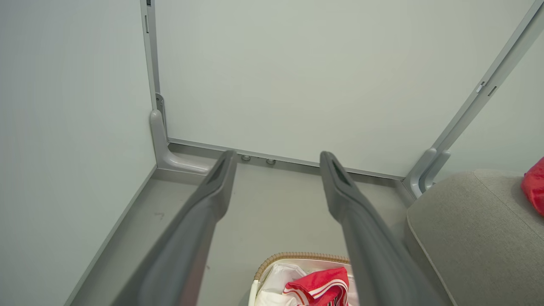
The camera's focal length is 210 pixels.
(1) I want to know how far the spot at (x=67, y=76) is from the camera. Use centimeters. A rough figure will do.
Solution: 26
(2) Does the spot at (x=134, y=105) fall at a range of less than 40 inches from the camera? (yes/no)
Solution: yes
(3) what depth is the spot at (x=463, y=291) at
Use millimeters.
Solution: 410
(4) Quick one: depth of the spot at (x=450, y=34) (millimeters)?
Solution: 542
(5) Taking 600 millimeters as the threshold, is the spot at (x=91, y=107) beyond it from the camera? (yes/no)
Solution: no
